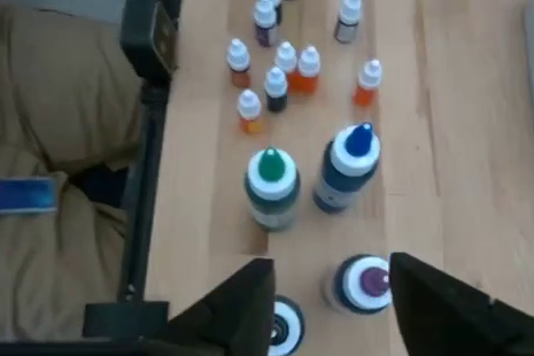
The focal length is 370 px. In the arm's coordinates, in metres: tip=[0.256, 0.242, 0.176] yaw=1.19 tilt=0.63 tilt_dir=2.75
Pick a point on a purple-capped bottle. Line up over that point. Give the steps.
Purple-capped bottle: at (356, 286)
Where the gripper would land: (310, 292)
Offset right in the image ≈ 0.021 m
Offset up in the image ≈ -0.001 m
Image right, in the arm's axes = (cos(yaw), sin(yaw)) = (cos(1.19), sin(1.19)) = (0.372, 0.928)
Image up, in the arm's axes = (-sin(yaw), cos(yaw)) = (-0.928, 0.372)
Move = offset right * image right + offset up * image up = 0.021 * (0.372, 0.928) + (-0.001) * (-0.928, 0.372) = (0.009, 0.019) m
New position = tip + move = (0.256, 0.242) + (0.009, 0.019) = (0.265, 0.261) m
Length of the move = sqrt(0.009^2 + 0.019^2) = 0.021 m
Lined up already (within 0.02 m)? 0.021 >= 0.02, so no
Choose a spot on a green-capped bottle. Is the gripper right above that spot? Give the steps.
Green-capped bottle: at (271, 176)
Where the gripper would land: (310, 292)
Offset right in the image ≈ -0.024 m
Offset up in the image ≈ 0.057 m
Image right, in the arm's axes = (cos(yaw), sin(yaw)) = (cos(1.19), sin(1.19)) = (0.372, 0.928)
Image up, in the arm's axes = (-sin(yaw), cos(yaw)) = (-0.928, 0.372)
Move = offset right * image right + offset up * image up = -0.024 * (0.372, 0.928) + 0.057 * (-0.928, 0.372) = (-0.062, -0.001) m
New position = tip + move = (0.256, 0.242) + (-0.062, -0.001) = (0.194, 0.241) m
Length of the move = sqrt((-0.062)^2 + (-0.001)^2) = 0.062 m
Lined up (within 0.02 m)? 0.062 >= 0.02, so no
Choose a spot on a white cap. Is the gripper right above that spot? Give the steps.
White cap: at (310, 64)
Where the gripper would land: (310, 292)
Offset right in the image ≈ 0.001 m
Offset up in the image ≈ 0.175 m
Image right, in the arm's axes = (cos(yaw), sin(yaw)) = (cos(1.19), sin(1.19)) = (0.372, 0.928)
Image up, in the arm's axes = (-sin(yaw), cos(yaw)) = (-0.928, 0.372)
Move = offset right * image right + offset up * image up = 0.001 * (0.372, 0.928) + 0.175 * (-0.928, 0.372) = (-0.162, 0.066) m
New position = tip + move = (0.256, 0.242) + (-0.162, 0.066) = (0.094, 0.308) m
Length of the move = sqrt((-0.162)^2 + 0.066^2) = 0.175 m
Lined up (within 0.02 m)? 0.175 >= 0.02, so no
